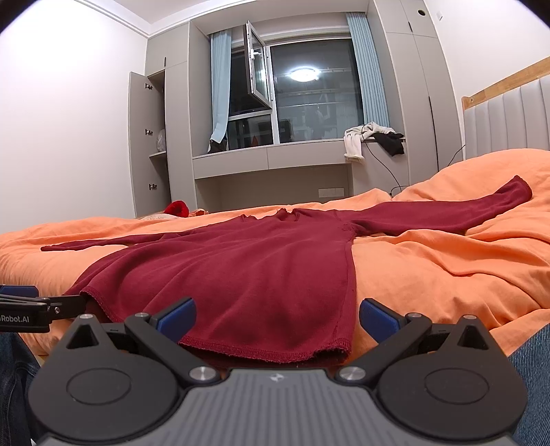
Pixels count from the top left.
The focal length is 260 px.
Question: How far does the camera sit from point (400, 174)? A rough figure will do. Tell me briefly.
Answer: In camera coordinates, point (400, 174) has a depth of 173 centimeters.

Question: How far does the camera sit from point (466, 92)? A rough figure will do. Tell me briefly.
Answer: In camera coordinates, point (466, 92) has a depth of 128 centimeters.

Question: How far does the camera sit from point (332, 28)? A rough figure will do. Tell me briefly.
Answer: In camera coordinates, point (332, 28) has a depth of 200 centimeters.

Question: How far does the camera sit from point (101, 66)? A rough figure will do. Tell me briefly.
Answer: In camera coordinates, point (101, 66) has a depth of 138 centimeters.

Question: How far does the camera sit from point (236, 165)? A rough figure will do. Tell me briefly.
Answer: In camera coordinates, point (236, 165) has a depth of 200 centimeters.

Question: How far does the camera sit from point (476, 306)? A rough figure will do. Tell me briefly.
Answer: In camera coordinates, point (476, 306) has a depth of 18 centimeters.

